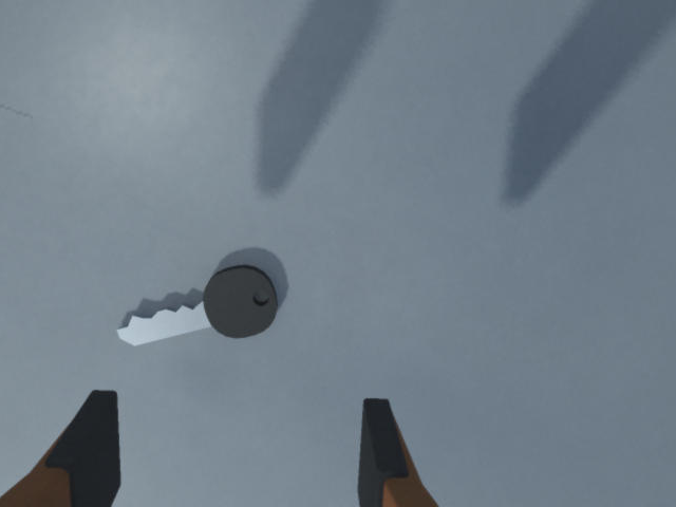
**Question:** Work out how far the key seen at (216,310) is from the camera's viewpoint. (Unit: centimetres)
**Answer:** 16.5 cm

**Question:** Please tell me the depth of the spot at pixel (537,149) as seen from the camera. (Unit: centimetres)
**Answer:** 16.2 cm

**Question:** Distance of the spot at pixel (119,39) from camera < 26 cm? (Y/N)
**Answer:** Y

